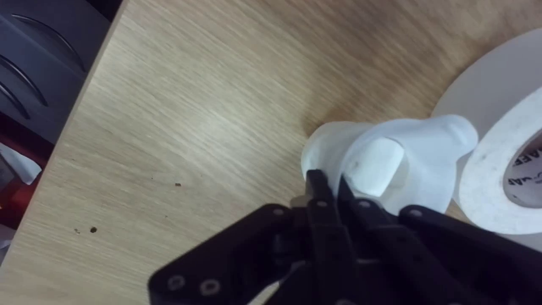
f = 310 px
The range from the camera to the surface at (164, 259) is 11.7 inches.
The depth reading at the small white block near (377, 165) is 6.8 inches.
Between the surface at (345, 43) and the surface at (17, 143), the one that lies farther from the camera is the surface at (17, 143).
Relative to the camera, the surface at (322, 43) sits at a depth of 7.3 inches.
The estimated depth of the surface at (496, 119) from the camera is 6.9 inches.
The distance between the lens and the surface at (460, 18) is 7.1 inches.
